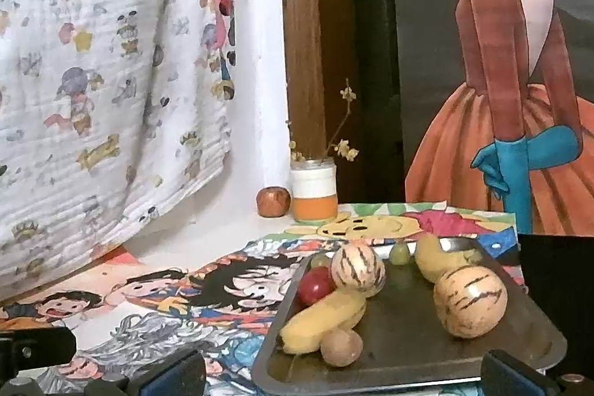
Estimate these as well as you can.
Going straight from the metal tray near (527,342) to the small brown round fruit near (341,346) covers 13cm.
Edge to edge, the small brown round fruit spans 3cm.
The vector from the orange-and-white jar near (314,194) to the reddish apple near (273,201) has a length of 10cm.
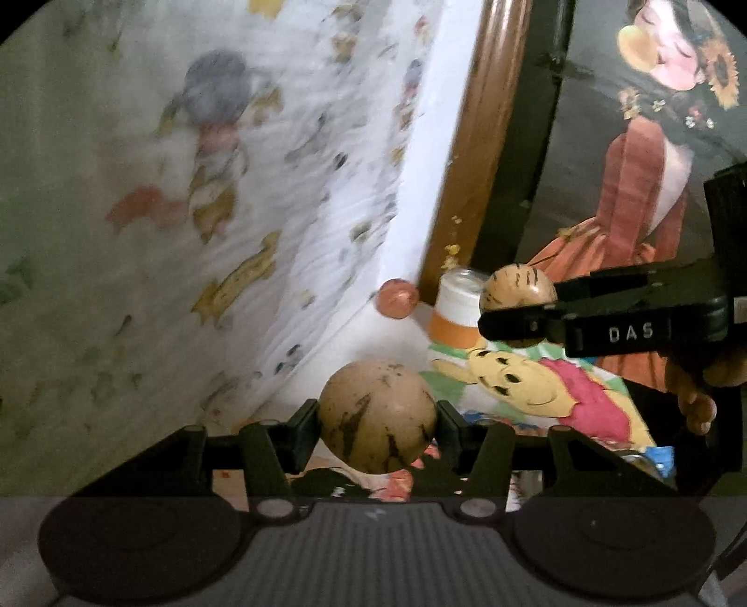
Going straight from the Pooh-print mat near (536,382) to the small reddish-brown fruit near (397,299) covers 24cm.
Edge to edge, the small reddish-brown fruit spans 6cm.
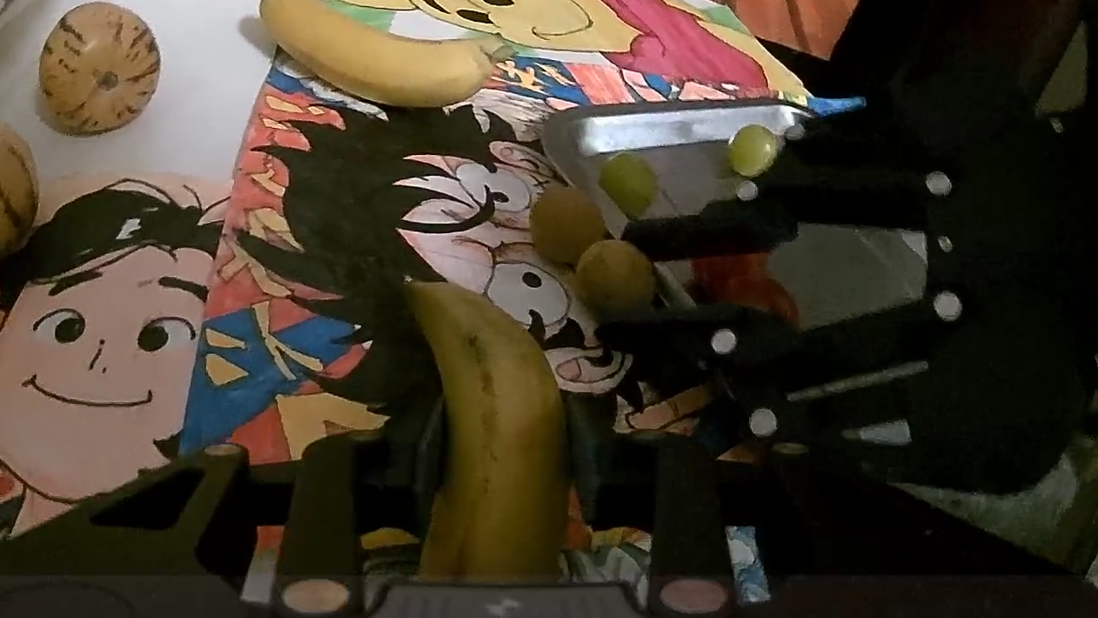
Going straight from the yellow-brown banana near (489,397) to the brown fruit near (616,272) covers 8cm.
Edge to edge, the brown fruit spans 3cm.
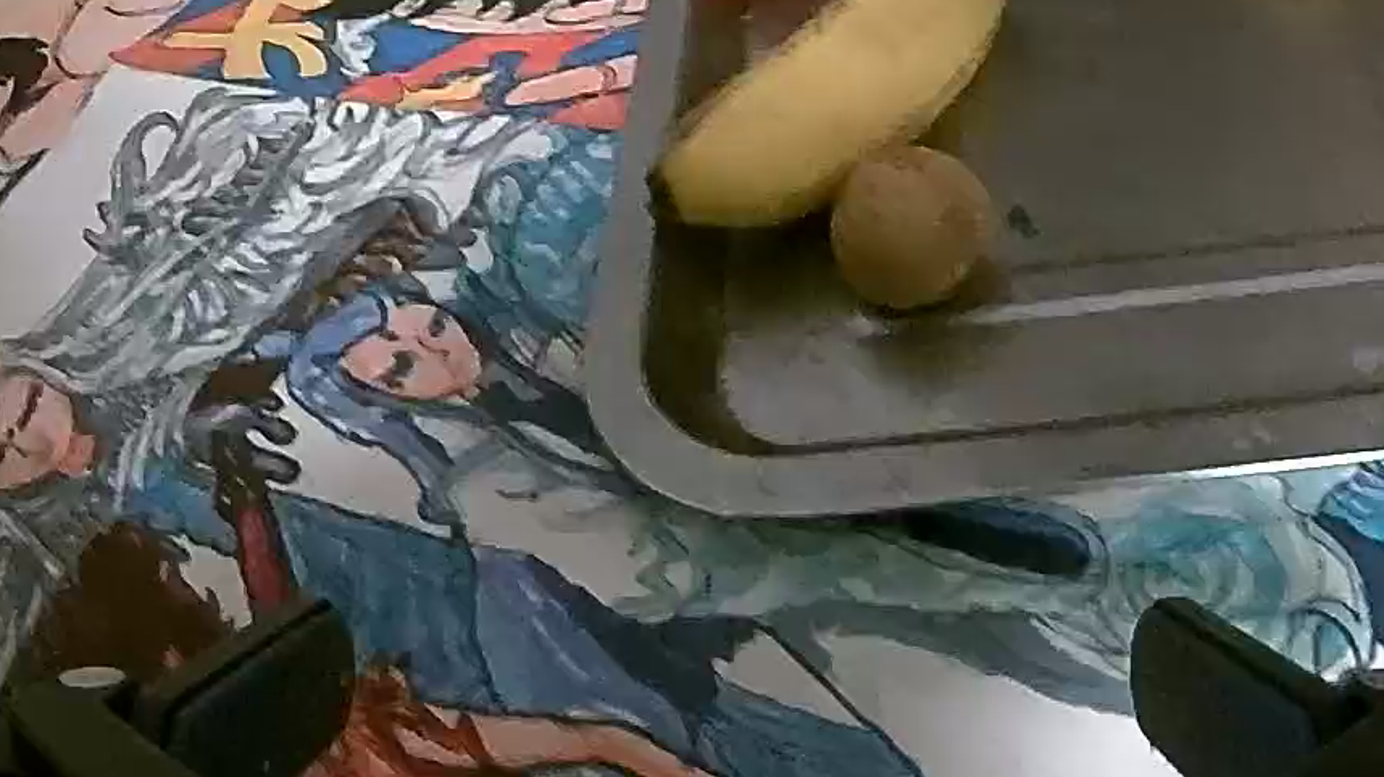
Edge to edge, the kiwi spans 3cm.
